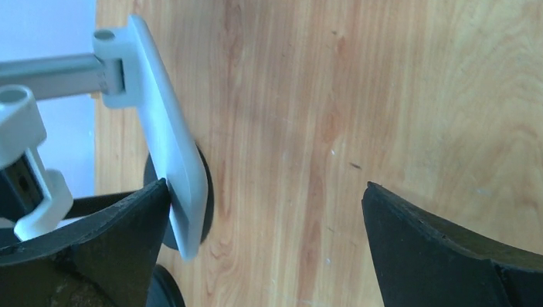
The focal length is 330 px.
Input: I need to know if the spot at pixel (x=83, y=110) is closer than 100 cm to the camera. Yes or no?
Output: Yes.
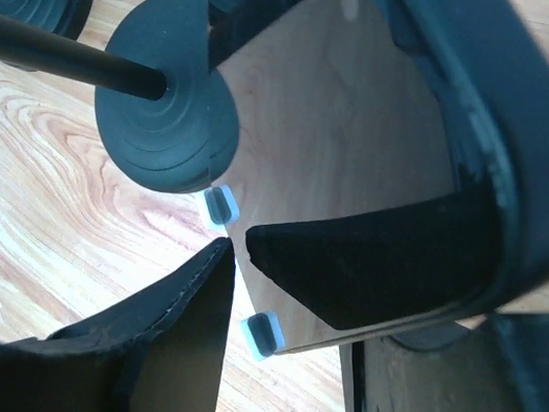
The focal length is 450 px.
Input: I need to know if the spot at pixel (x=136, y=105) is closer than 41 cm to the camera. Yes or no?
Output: Yes.
